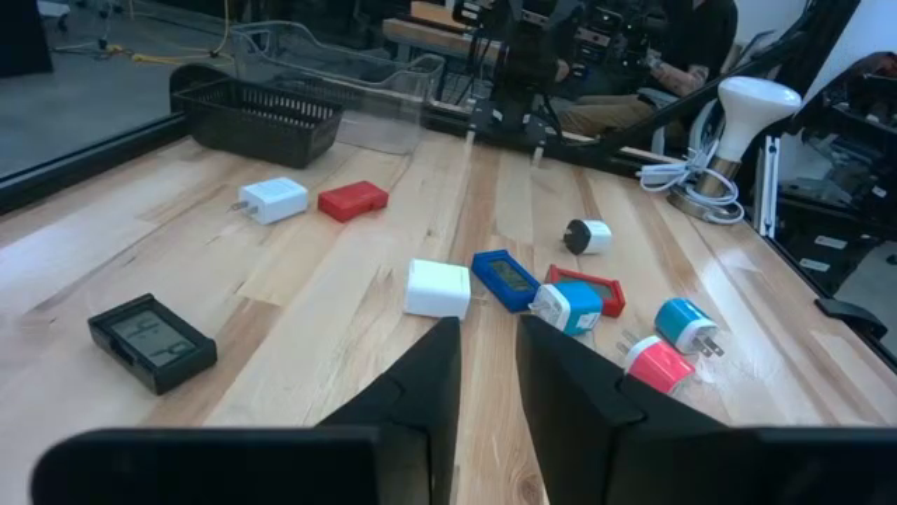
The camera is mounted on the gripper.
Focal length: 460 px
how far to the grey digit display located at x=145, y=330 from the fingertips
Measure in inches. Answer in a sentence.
From the end effector fingertips to the grey digit display located at x=145, y=330 it is 9.0 in.

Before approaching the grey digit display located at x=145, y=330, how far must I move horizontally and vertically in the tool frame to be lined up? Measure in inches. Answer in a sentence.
To center the grey digit display located at x=145, y=330 on the tool axis, the gripper moves 7.1 in left and 2.7 in down.

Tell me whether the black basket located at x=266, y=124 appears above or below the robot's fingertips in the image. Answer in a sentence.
The black basket located at x=266, y=124 appears above the robot's fingertips in the image.

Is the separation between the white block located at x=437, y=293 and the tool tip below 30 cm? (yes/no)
Yes.

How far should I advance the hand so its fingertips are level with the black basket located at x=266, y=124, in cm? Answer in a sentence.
The approach depth from the fingertips to the black basket located at x=266, y=124 is about 39.1 cm.

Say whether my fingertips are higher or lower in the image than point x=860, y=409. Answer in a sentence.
In the image, the fingertips appear higher than point x=860, y=409.

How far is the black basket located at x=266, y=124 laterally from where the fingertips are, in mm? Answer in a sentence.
The off-center distance of the black basket located at x=266, y=124 from the gripper centerline is 203 mm left.

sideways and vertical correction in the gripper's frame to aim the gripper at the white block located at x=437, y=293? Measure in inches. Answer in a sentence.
To center the white block located at x=437, y=293 on the tool axis, the gripper moves 0.8 in left and 3.0 in down.

